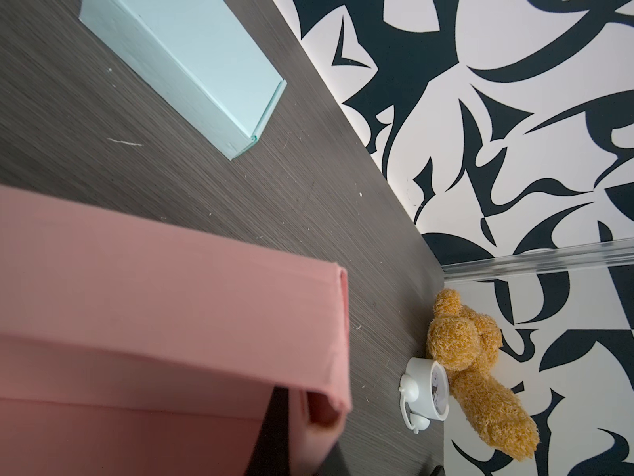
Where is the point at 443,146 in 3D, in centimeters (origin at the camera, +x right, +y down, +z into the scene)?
(24.6, -16.7, 54.6)

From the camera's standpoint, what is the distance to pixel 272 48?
0.369 meters

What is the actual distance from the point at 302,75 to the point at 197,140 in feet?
0.775

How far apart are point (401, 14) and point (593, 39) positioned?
0.837 feet

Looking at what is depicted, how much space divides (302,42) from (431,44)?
0.208m

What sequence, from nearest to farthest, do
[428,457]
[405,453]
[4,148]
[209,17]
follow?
1. [4,148]
2. [209,17]
3. [405,453]
4. [428,457]

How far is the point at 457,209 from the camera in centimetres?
64.4

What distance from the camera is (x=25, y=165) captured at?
0.153 m

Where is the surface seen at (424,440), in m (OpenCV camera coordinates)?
(0.184, 0.328, 0.473)

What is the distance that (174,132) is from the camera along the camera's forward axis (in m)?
0.233

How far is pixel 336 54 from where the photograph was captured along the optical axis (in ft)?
1.529

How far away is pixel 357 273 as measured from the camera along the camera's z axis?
1.369 feet

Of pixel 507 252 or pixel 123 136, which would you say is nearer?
pixel 123 136

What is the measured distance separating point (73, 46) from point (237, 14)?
0.683 ft

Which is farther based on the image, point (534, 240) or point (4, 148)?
point (534, 240)

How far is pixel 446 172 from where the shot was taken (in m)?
0.583

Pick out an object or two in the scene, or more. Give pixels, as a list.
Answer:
- folded pink wall (118,288)

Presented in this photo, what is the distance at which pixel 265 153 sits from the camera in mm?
316
